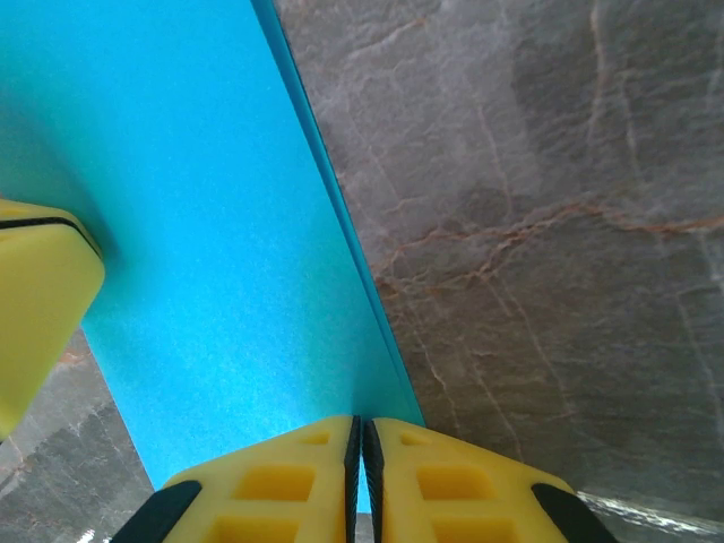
Question: What is the distance between pixel 151,207 and the sheet at 194,226, measured point to point? Measure in cm.
Answer: Around 1.2 centimeters, point to point.

Question: the sheet at 194,226 further from lens than pixel 674,39
Return a boolean.
Answer: true

Question: Using depth, how far is pixel 287,166 from pixel 144,125? Measure in cm.
Answer: They're about 3.3 centimeters apart.

Question: Distance of pixel 151,207 from the lens? Measure in cm.
Answer: Depth: 9.4 centimeters.

Question: At what distance from the camera does pixel 336,75 appear? Measure in cm.
Answer: I'd say 6.6 centimeters.

Question: how far away is pixel 287,166 from the camera in this shot
Measure in cm.
Answer: About 7.5 centimeters from the camera.

Question: How far is pixel 144,125 from where the picture was taken? Measure in cm.
Answer: Close to 8.5 centimeters.

